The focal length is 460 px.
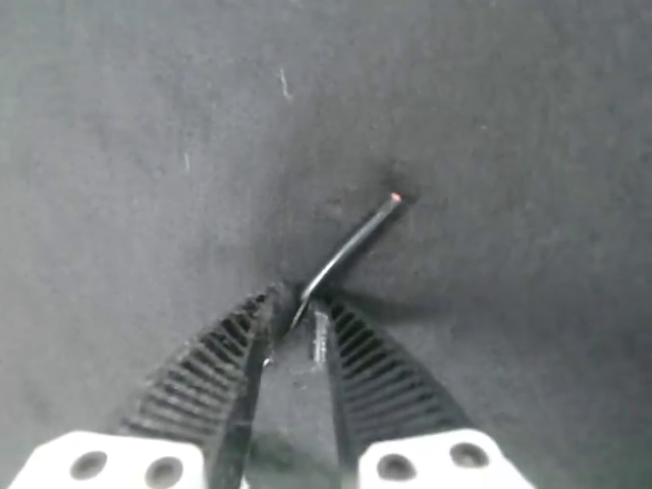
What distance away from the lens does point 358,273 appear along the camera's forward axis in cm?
11.6

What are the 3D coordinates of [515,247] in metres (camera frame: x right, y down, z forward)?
(0.044, 0.002, 0.105)

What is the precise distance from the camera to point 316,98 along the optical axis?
10.7 cm

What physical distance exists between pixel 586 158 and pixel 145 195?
10.6 centimetres

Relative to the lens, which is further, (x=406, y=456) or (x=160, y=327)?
(x=160, y=327)

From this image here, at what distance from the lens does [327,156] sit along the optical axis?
11.0cm

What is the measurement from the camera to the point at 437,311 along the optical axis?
0.373ft

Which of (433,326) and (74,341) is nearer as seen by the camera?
(433,326)

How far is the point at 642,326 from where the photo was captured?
103mm

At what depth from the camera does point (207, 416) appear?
0.281 ft

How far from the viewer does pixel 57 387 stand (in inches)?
5.98

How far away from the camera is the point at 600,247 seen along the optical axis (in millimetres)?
101

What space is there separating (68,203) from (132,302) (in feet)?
0.11

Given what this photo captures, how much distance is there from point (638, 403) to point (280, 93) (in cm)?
11.1

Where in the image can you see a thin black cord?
(351,241)

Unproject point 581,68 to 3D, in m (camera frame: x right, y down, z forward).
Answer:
(0.052, -0.034, 0.092)

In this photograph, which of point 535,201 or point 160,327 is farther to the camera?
point 160,327

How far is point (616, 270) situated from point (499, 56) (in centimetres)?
5.3
